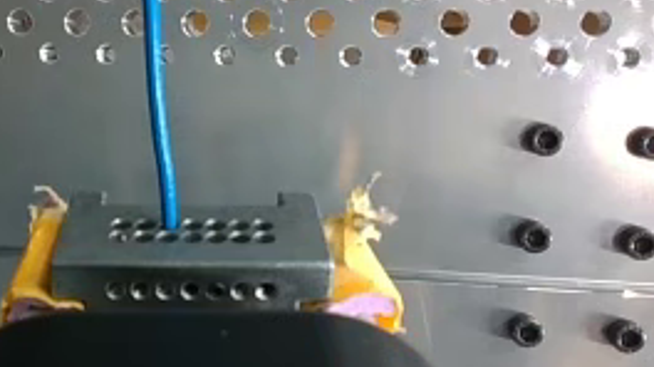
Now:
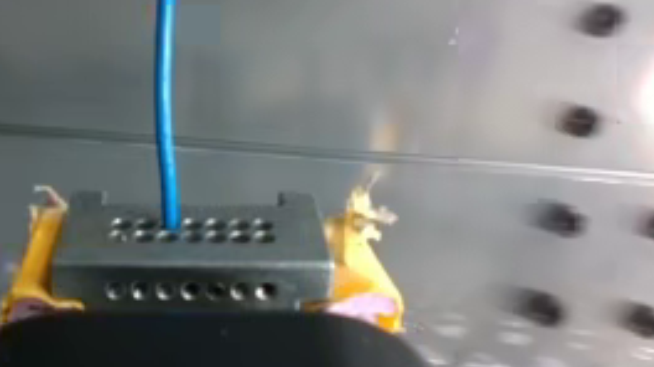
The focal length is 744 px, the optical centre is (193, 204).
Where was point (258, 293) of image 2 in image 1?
moved
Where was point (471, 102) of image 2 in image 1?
[432, 217]
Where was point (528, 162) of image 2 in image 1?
[489, 270]
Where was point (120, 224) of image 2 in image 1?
on the gripper
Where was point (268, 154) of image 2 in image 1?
hidden
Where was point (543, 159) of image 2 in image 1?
[502, 267]
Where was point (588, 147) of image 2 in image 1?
[542, 255]
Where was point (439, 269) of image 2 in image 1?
out of view
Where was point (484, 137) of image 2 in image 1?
[446, 248]
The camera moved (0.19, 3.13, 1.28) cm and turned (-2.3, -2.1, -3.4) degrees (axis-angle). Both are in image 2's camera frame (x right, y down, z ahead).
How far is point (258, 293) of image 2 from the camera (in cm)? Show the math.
Same point in image 1: it moved, so can't triangulate
Depth: about 11.3 cm
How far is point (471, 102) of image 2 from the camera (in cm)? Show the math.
Same point in image 1: (432, 217)
Lens distortion: small
Without the rotation = (432, 217) rotated by (2.3, 2.1, 3.4) degrees = (462, 202)
Shift in y = 202 - 102 = 100 px
Pixels from centre = 202 - 204 = -2 px
Depth = (focal length * move down - pixels from centre * move ahead) / shift = (744 * 3.13 - (-2) * 1.28) / 100 = (2328.72 - (-2.56)) / 100 = 2331.28 / 100 = 23.3 cm
